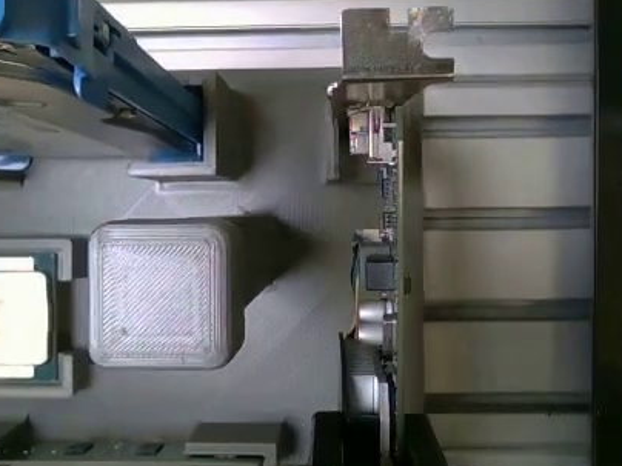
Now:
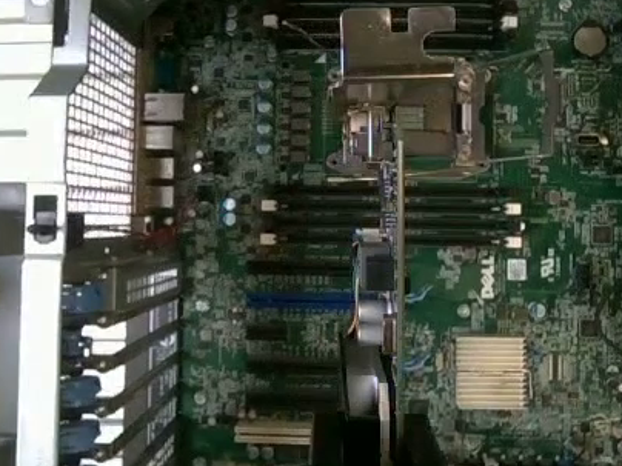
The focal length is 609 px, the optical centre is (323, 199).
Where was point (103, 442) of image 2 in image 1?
out of view
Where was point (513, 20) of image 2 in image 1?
out of view
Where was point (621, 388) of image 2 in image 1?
out of view
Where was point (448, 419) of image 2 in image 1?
out of view
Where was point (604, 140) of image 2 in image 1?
out of view
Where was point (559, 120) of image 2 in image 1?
out of view
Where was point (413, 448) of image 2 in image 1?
on the gripper
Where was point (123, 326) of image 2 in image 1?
out of view
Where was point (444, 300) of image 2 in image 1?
out of view
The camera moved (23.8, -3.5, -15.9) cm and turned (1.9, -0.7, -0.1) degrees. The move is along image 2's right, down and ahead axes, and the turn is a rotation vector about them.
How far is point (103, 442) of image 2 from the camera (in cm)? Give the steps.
Same point in image 1: out of view, so can't triangulate
Depth ≈ 27.2 cm
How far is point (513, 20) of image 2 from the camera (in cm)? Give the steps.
Same point in image 1: out of view, so can't triangulate
Depth ≈ 36.7 cm
